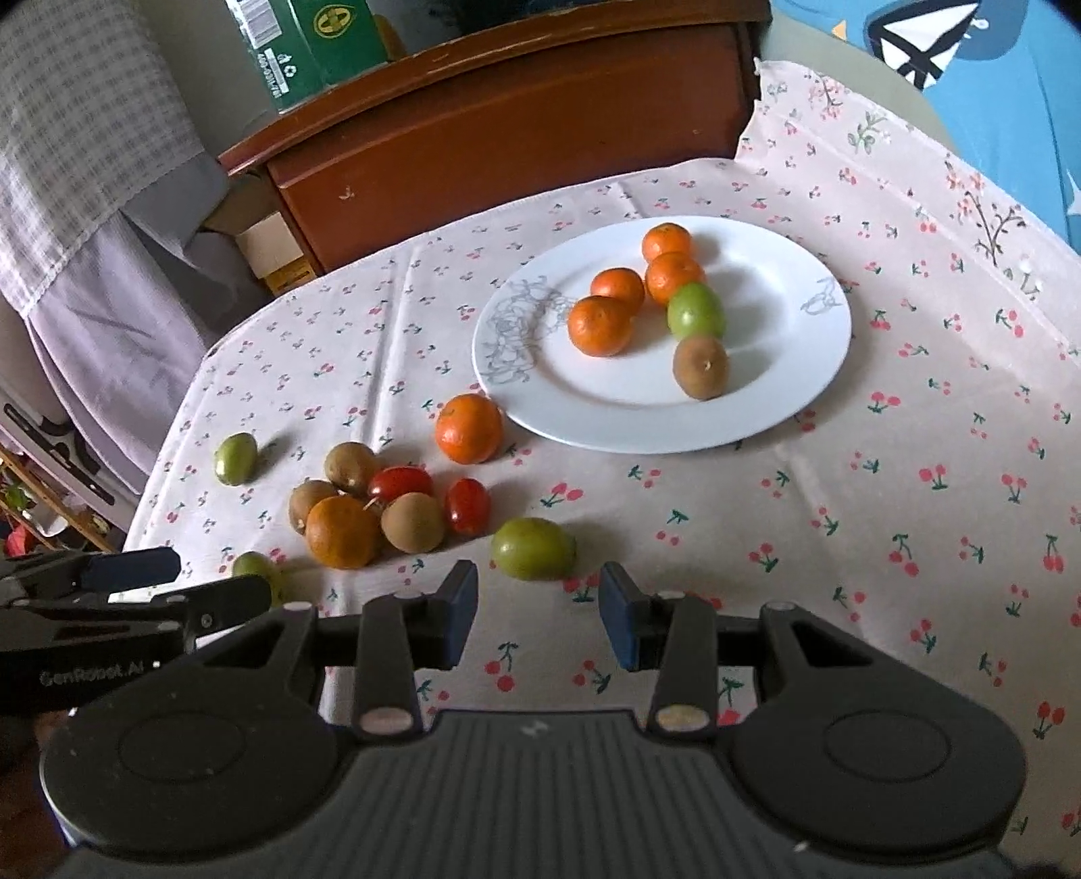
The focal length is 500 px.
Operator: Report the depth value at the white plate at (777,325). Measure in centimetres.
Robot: 22.9 centimetres
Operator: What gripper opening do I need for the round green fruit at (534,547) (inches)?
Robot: 1.2 inches
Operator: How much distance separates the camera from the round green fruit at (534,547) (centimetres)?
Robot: 17.5 centimetres
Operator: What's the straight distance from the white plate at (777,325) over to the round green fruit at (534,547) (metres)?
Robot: 0.167 metres
